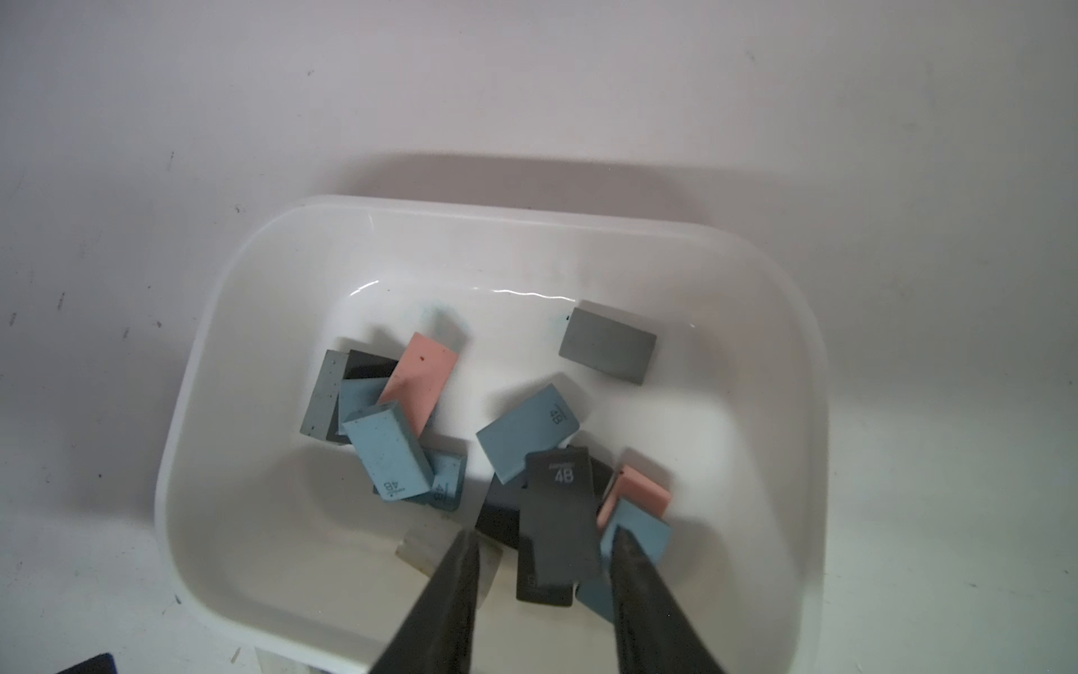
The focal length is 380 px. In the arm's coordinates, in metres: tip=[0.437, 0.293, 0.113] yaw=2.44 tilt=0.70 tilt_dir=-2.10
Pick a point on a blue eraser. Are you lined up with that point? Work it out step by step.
Blue eraser: pixel (540, 422)
Going straight down, the gripper lands at: (566, 494)
Gap right in the picture: about -0.012 m
Gap up in the picture: about 0.029 m
Picture right, in the arm's axes = (cos(yaw), sin(yaw)) = (cos(2.44), sin(2.44)) = (-0.764, 0.645)
Picture up, in the arm's axes = (-sin(yaw), cos(yaw)) = (-0.645, -0.764)
Move = gap right * picture right + gap up * picture up = -0.012 * (-0.764, 0.645) + 0.029 * (-0.645, -0.764) = (-0.010, -0.030) m
Goal = tip + move = (0.437, 0.293) + (-0.010, -0.030) = (0.427, 0.263) m
Length of the move = sqrt((-0.010)^2 + (-0.030)^2) = 0.032 m
Lined up (within 0.02 m)? 0.032 >= 0.02, so no
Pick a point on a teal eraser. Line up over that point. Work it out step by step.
Teal eraser: pixel (447, 464)
Going straight down, the gripper lands at: (566, 494)
Gap right in the picture: about -0.062 m
Gap up in the picture: about 0.009 m
Picture right, in the arm's axes = (cos(yaw), sin(yaw)) = (cos(2.44), sin(2.44)) = (-0.764, 0.645)
Picture up, in the arm's axes = (-sin(yaw), cos(yaw)) = (-0.645, -0.764)
Move = gap right * picture right + gap up * picture up = -0.062 * (-0.764, 0.645) + 0.009 * (-0.645, -0.764) = (0.042, -0.047) m
Goal = tip + move = (0.437, 0.293) + (0.042, -0.047) = (0.479, 0.246) m
Length of the move = sqrt(0.042^2 + (-0.047)^2) = 0.063 m
Lined up before moving (within 0.02 m)? 0.063 >= 0.02, so no
